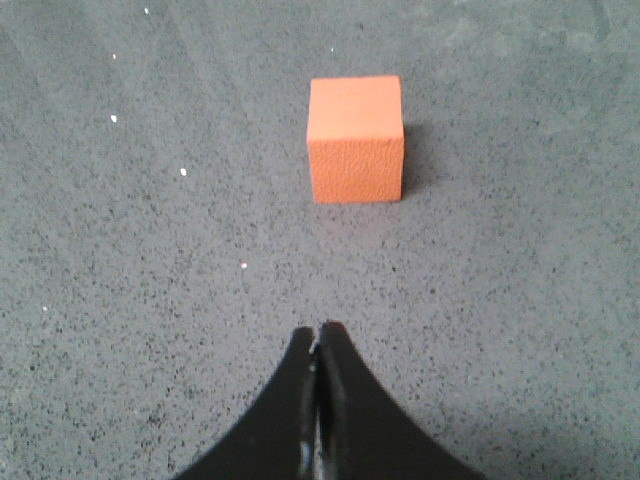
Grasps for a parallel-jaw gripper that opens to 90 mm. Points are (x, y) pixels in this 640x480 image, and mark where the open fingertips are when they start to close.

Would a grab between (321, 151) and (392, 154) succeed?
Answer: No

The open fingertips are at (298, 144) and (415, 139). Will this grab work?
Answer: Yes

